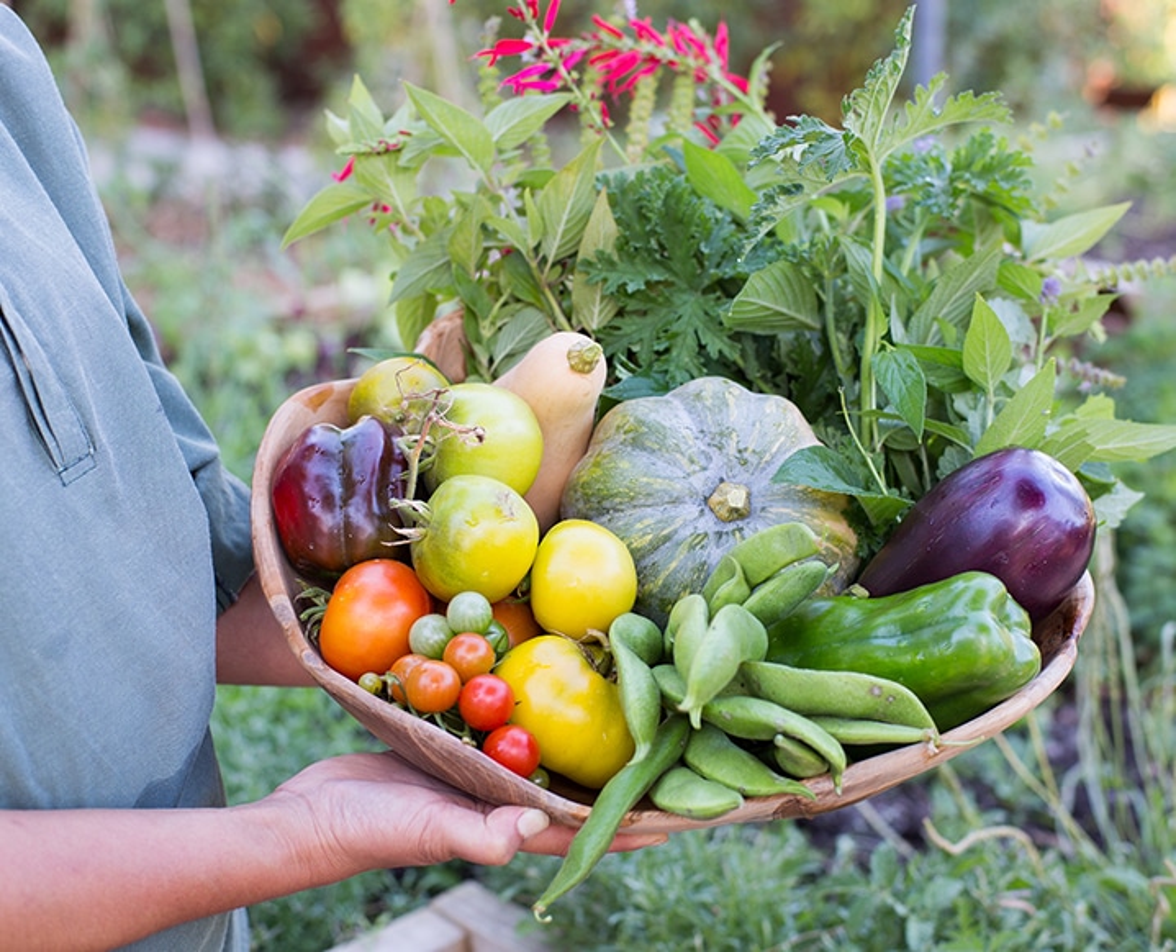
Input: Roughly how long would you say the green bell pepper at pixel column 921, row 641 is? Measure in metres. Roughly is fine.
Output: Somewhere around 0.13 metres.
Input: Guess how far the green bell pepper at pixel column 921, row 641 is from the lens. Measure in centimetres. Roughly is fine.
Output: Around 84 centimetres.
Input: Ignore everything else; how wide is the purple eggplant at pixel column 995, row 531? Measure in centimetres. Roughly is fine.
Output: 9 centimetres, roughly.
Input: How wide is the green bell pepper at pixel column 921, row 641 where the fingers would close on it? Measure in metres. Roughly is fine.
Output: Around 0.07 metres across.
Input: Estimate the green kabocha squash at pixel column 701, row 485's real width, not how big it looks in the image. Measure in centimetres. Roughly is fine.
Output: 15 centimetres
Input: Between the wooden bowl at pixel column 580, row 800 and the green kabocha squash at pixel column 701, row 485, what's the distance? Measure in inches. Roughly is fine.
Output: Straight line: 7 inches.
